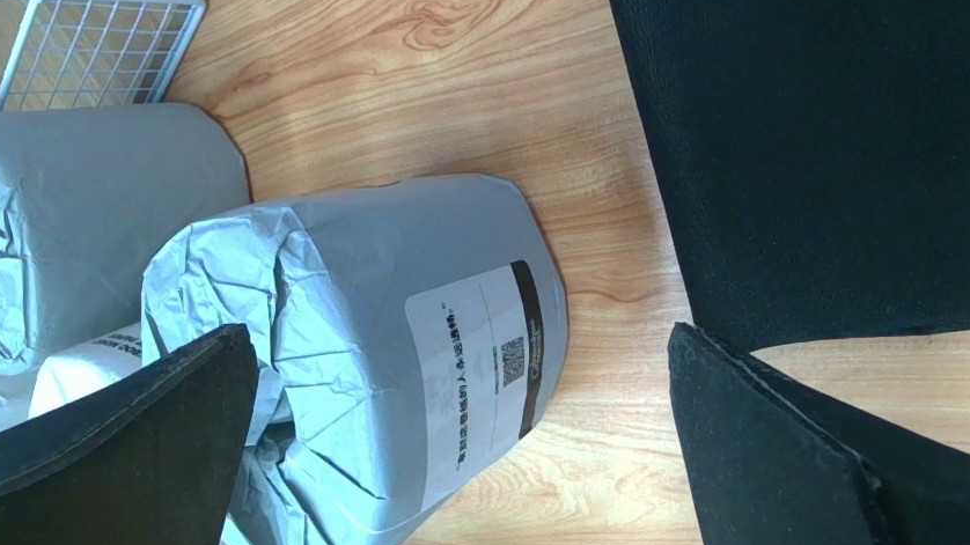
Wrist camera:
**Which way must you shift to be aligned with the white roll at <87, 367>: left or right?
Options: right | left**
left

**Would the gripper still be short of the white roll at <87, 367> after advancing 23 mm in the direction it points?
Options: Yes | No**
Yes

